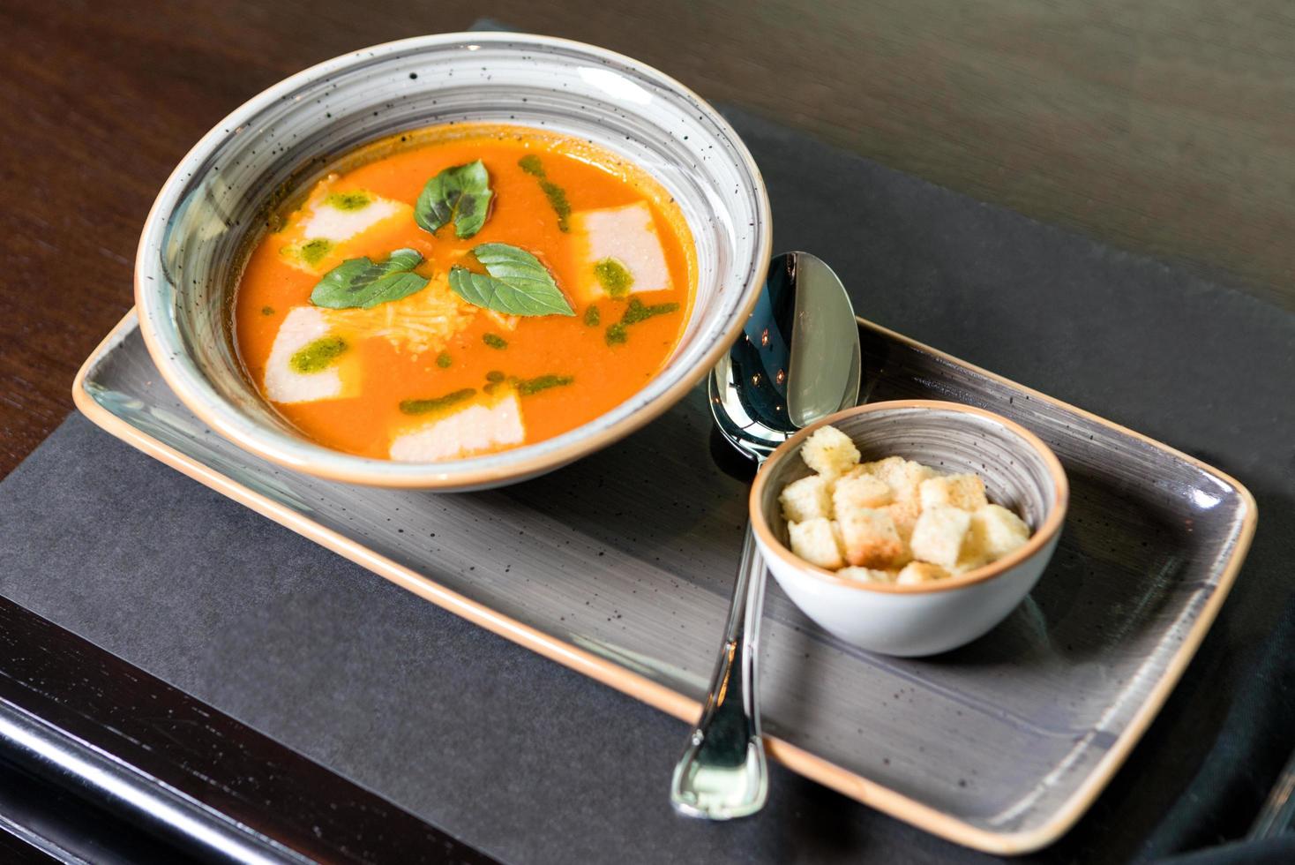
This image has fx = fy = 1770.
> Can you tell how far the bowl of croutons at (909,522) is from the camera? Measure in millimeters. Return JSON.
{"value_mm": 466}
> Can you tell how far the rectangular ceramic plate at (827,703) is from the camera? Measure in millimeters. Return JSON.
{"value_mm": 465}
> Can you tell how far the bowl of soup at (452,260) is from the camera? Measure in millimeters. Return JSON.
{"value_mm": 565}
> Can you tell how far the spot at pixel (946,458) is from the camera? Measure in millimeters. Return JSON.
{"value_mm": 492}
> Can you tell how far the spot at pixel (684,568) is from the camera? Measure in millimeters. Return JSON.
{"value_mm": 495}
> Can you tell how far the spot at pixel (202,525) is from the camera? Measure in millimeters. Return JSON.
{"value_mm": 521}
